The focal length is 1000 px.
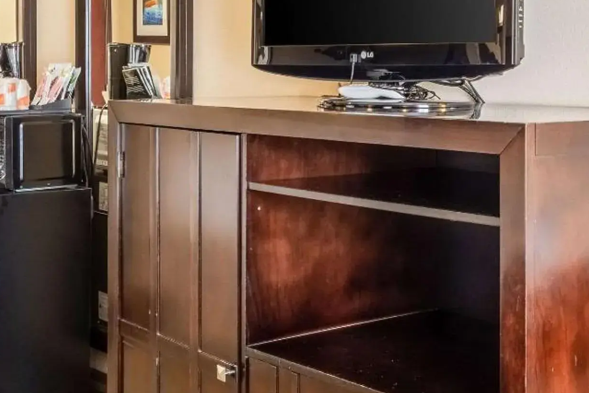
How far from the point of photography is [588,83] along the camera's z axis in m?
2.19

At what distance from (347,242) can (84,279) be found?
150 centimetres

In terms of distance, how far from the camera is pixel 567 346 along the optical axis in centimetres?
167

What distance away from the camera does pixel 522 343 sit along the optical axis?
159 centimetres

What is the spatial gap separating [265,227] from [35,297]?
1.52 meters

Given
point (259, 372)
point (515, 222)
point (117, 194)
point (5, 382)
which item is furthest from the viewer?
point (5, 382)

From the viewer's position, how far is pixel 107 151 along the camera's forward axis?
10.3 feet

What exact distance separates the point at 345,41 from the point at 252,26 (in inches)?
21.1

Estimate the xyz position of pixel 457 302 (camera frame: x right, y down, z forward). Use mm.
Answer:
(396, 256, 2470)

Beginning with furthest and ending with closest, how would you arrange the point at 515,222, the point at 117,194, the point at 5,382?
1. the point at 5,382
2. the point at 117,194
3. the point at 515,222

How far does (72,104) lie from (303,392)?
1.93m

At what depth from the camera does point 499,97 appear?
2.39m

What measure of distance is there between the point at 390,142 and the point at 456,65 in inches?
16.5

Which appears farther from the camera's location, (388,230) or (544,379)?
(388,230)

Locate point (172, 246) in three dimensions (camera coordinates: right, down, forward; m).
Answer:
(-0.30, 0.12, 2.42)

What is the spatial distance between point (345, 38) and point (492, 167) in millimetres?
454

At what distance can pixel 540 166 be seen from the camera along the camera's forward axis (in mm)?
1585

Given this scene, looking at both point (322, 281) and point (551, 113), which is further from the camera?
point (322, 281)

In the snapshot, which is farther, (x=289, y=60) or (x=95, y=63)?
(x=95, y=63)

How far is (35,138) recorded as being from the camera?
3.46 metres

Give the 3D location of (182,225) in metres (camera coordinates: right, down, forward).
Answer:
(-0.27, 0.07, 2.39)

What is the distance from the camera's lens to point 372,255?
2433 millimetres

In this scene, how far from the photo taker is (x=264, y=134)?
2143 mm
